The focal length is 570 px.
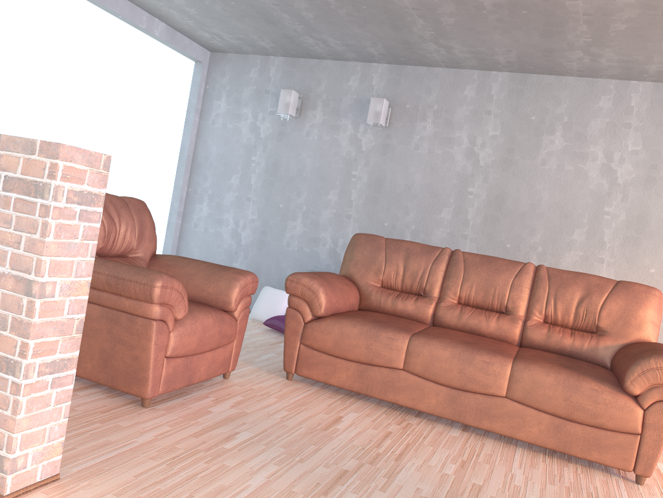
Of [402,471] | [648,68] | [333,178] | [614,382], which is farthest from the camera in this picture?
[333,178]

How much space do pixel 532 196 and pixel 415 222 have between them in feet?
3.19

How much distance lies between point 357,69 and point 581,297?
9.39ft

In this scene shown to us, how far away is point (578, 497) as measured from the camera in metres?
2.49

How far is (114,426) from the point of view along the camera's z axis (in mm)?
2343

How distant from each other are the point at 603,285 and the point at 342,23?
2.61m

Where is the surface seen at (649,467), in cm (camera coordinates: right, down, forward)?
(152, 105, 275)

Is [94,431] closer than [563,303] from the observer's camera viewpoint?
Yes

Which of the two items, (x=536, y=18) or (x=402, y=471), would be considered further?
(x=536, y=18)

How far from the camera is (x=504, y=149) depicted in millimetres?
4719

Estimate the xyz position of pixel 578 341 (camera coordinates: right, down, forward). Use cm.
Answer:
(147, 55, 343)

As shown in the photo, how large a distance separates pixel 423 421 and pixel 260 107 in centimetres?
354

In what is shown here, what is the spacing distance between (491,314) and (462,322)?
0.62 ft

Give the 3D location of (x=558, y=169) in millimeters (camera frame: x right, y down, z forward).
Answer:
(1804, -631, 4565)

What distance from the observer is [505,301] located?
3.67 metres

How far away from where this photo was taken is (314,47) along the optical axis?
5.00 metres

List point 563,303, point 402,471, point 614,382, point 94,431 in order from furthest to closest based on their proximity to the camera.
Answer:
point 563,303, point 614,382, point 402,471, point 94,431

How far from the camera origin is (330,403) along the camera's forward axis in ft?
10.4

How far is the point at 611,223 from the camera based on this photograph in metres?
4.42

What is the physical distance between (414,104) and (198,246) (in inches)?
99.3

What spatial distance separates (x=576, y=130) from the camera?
14.8ft

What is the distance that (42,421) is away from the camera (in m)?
1.76

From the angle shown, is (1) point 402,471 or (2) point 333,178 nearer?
(1) point 402,471
